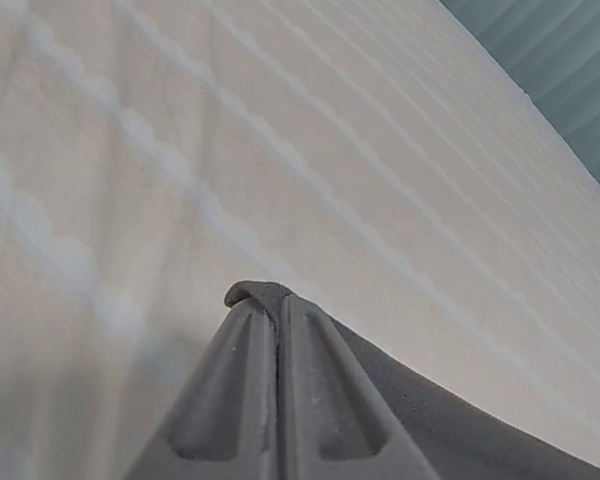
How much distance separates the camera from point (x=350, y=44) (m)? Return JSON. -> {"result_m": 0.415}
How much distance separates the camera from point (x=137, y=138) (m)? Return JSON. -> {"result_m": 0.200}
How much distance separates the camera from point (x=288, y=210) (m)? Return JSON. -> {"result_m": 0.252}
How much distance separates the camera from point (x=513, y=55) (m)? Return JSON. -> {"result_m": 1.282}
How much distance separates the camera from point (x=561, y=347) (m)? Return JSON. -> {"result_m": 0.421}
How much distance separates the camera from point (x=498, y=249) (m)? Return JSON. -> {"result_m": 0.419}
